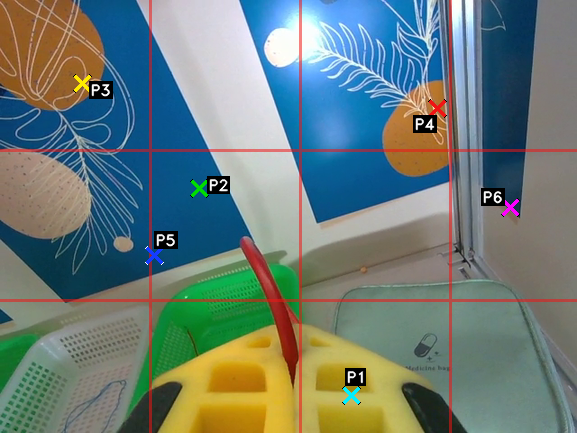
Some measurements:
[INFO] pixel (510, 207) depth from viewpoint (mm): 531
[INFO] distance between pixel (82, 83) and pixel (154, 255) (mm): 317
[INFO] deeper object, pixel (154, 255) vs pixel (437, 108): pixel (154, 255)
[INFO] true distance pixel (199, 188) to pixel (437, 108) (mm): 407
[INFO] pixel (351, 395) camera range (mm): 61
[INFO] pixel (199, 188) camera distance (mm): 603
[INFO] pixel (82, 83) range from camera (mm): 495
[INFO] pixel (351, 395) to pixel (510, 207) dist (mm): 574
